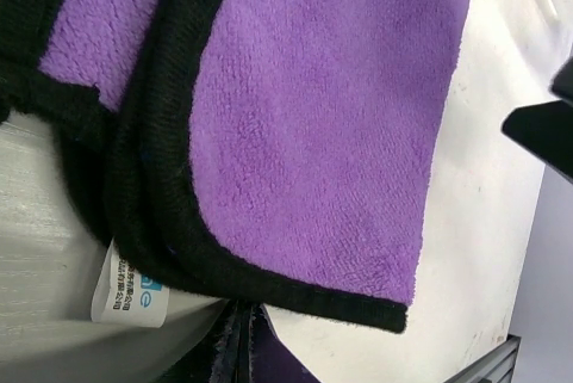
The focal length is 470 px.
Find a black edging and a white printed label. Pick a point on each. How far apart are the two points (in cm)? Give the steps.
Black edging: at (190, 6), depth ≈ 9.5 cm
White printed label: at (132, 298), depth ≈ 11.0 cm
Offset in the image plane ≈ 6.5 cm
Depth offset = 11.0 - 9.5 = 1.5 cm
Distance = √(offset in the image plane² + depth offset²) = √(6.5² + 1.5²) = 6.7 cm
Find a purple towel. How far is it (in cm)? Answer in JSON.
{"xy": [304, 65], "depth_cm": 13.2}
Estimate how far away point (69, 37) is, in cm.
8.5
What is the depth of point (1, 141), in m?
0.087
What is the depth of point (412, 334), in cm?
30.0
